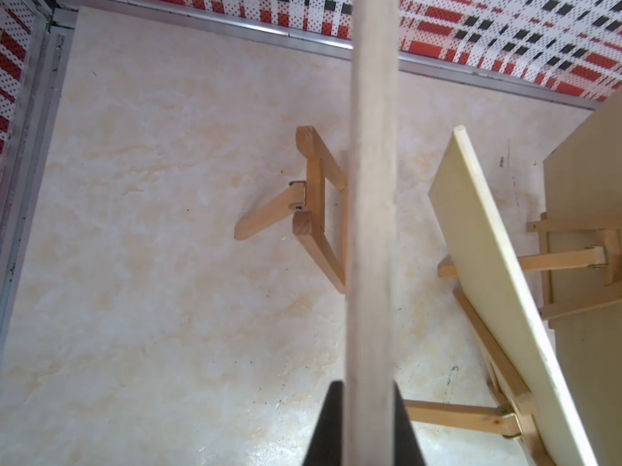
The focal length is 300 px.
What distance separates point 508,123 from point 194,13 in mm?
610

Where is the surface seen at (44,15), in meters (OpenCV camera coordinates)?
(-0.400, -0.313, 0.536)

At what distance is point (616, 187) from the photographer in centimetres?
30.5

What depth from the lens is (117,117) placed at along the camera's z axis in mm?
496

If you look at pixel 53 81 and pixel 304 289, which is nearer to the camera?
pixel 304 289

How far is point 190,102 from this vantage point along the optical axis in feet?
1.67

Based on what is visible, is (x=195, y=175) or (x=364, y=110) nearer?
(x=364, y=110)

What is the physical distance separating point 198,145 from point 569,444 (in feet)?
1.74

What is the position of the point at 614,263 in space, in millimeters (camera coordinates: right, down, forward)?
(344, 33, 297)

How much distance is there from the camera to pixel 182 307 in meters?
0.46

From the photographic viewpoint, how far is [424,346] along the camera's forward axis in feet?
1.58

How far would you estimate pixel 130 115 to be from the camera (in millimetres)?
498

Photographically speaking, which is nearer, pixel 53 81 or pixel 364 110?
pixel 364 110

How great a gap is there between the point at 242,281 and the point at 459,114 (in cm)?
48.7

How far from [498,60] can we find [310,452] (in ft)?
2.49

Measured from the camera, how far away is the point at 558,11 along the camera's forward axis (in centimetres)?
45.8

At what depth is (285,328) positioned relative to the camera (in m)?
0.47
